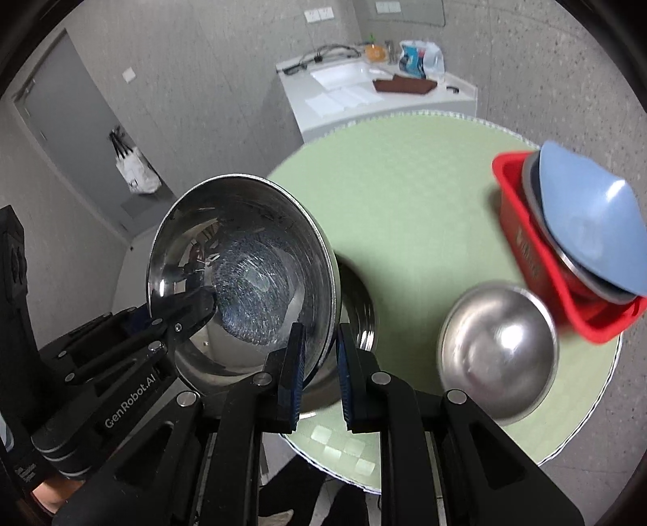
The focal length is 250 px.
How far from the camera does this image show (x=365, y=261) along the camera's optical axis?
25.9cm

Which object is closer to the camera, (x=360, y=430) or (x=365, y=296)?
(x=360, y=430)

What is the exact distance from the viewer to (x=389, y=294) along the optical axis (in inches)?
9.21

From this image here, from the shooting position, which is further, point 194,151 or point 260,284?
point 194,151

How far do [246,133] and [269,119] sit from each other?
0.186 meters

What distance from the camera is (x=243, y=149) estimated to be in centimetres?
163.7

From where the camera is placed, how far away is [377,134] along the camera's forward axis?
0.382 metres

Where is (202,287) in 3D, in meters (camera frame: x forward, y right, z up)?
(0.167, -0.084, -0.015)

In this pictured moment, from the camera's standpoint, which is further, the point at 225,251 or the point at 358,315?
the point at 358,315

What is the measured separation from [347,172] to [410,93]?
1.808 ft

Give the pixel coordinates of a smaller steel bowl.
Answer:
[497,348]

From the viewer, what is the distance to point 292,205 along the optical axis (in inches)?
4.94

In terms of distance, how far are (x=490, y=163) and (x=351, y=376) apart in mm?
385

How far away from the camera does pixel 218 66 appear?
1.074 m

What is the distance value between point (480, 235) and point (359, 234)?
0.144 m

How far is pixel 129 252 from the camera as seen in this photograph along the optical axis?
1.936 m

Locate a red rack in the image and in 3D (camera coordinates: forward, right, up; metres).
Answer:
(522, 239), at (0.182, 0.202, 0.028)

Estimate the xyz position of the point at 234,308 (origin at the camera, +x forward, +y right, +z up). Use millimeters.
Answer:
(165, -58, -29)

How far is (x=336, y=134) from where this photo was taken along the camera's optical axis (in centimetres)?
40.8
